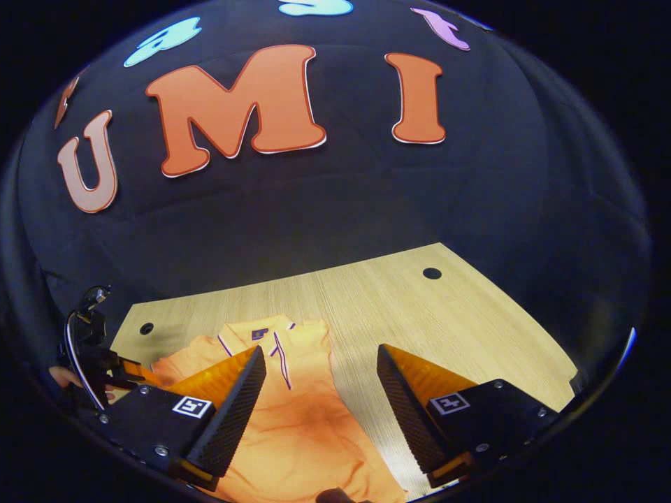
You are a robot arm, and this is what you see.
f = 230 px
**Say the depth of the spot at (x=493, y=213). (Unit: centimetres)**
65.7cm

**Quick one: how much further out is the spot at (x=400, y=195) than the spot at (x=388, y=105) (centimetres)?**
16.8cm

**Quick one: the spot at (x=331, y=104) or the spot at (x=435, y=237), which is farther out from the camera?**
the spot at (x=435, y=237)

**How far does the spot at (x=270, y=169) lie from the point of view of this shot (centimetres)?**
42.4cm

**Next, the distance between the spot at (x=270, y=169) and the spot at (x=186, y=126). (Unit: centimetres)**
21.1cm

